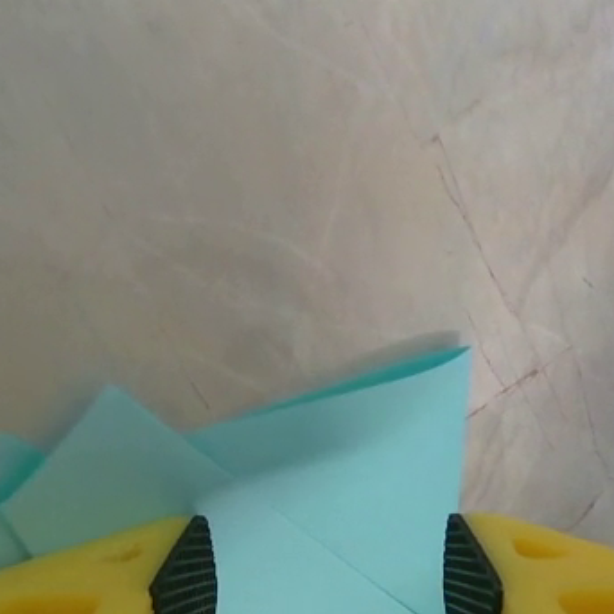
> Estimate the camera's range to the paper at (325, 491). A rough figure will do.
0.11 meters
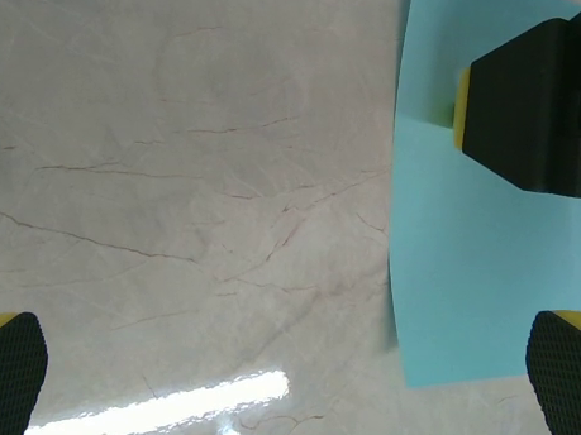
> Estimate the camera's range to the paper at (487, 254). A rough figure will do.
0.25 meters
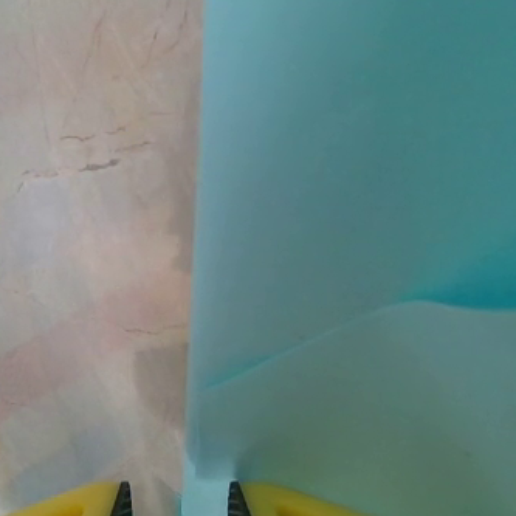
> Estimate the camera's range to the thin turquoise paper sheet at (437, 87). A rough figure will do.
0.05 meters
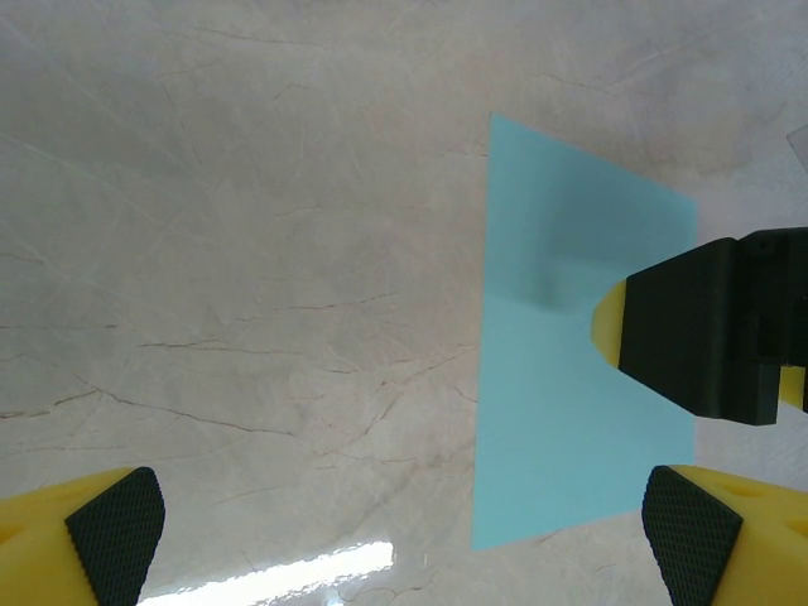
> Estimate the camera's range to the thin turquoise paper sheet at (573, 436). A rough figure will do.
0.25 meters
